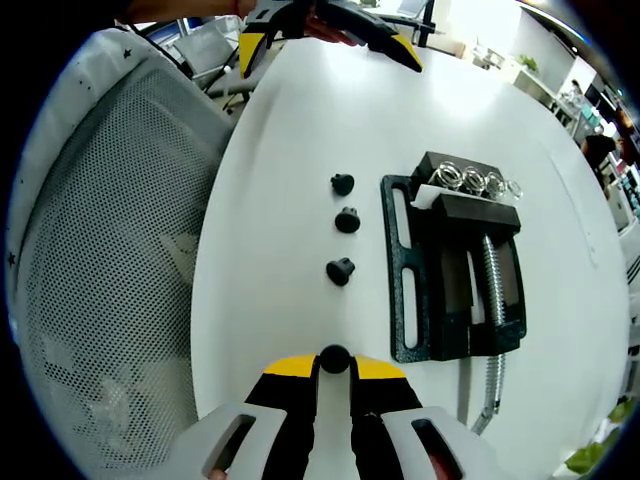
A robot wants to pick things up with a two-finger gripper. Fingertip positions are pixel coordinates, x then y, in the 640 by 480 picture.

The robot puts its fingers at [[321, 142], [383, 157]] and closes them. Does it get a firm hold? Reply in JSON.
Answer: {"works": false, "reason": "misses"}

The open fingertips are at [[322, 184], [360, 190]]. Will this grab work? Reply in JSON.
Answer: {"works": true}

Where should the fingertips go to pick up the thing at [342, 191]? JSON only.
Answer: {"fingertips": [[335, 204], [346, 172]]}

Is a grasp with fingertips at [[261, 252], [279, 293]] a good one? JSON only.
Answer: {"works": false, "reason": "misses"}

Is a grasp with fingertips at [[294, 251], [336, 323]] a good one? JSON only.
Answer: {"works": false, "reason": "misses"}

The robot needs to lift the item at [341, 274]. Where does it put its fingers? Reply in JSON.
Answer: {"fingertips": [[331, 250], [352, 298]]}

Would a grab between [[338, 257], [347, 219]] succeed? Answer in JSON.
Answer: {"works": false, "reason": "finger_hits_object"}

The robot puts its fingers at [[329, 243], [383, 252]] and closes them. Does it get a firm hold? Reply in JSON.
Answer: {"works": false, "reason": "misses"}

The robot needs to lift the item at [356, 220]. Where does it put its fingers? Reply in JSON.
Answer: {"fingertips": [[321, 217], [373, 224]]}

